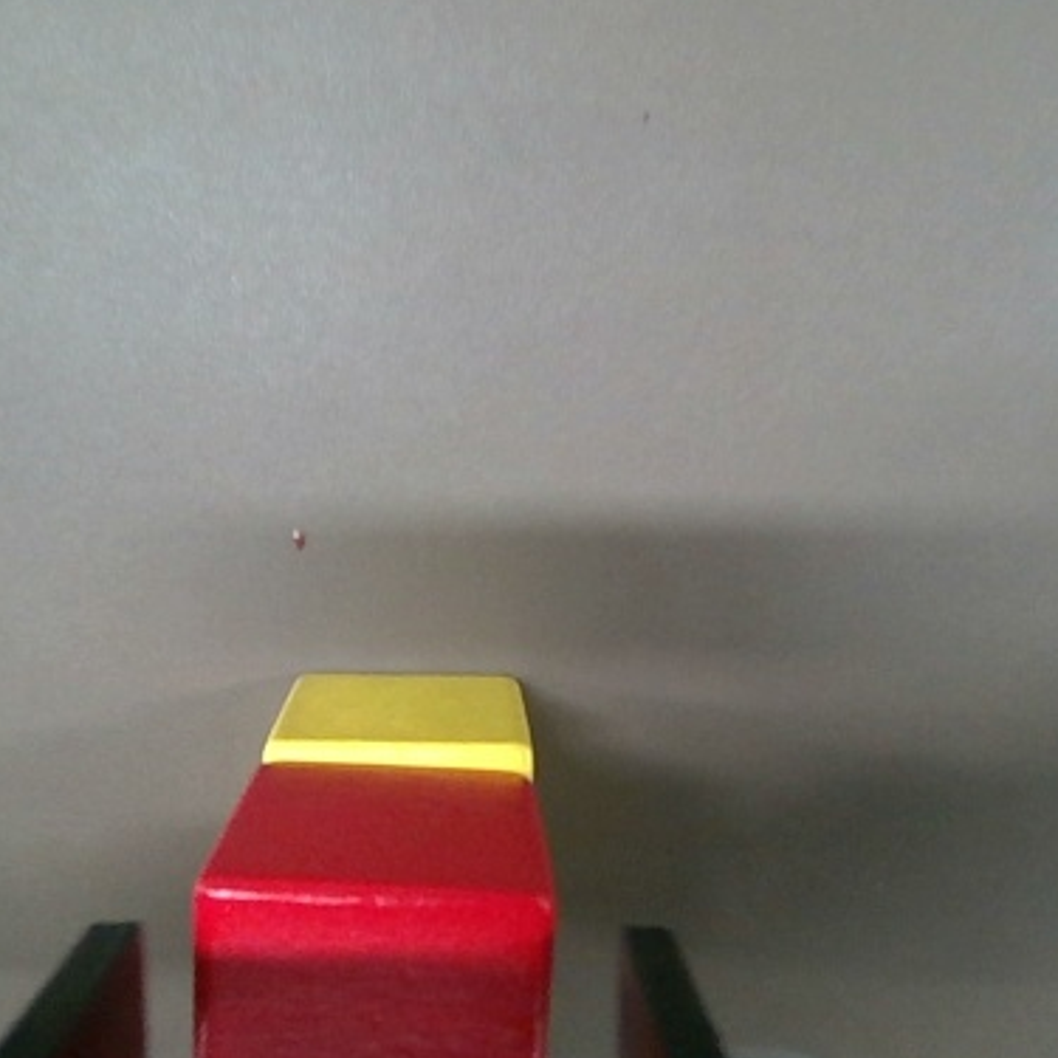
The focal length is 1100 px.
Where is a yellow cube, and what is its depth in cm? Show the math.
Position in the image: (461, 723)
Edges: (279, 713), (525, 727)
Span in the image = sqrt((525 - 279)^2 + (727 - 713)^2) = 246 px
Physical span ≈ 4.8 cm
Distance = focal length * physical span / span in the image = 1100 * 4.8 / 246 = 21.5 cm
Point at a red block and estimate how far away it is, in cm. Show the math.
Position in the image: (373, 901)
Edges: (195, 976), (544, 990)
Span in the image = sqrt((544 - 195)^2 + (990 - 976)^2) = 349 px
Physical span ≈ 4.6 cm
Distance = focal length * physical span / span in the image = 1100 * 4.6 / 349 = 14.5 cm
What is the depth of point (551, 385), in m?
0.235
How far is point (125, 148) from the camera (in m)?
0.225
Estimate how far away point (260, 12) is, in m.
0.221
